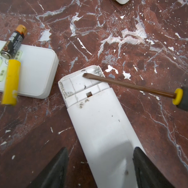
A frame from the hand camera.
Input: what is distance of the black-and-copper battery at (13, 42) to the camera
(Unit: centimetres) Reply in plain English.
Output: I'd estimate 11 centimetres.
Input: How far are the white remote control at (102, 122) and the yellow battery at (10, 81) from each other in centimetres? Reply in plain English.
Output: The distance is about 10 centimetres.
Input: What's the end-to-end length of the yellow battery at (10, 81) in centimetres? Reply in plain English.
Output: close to 4 centimetres
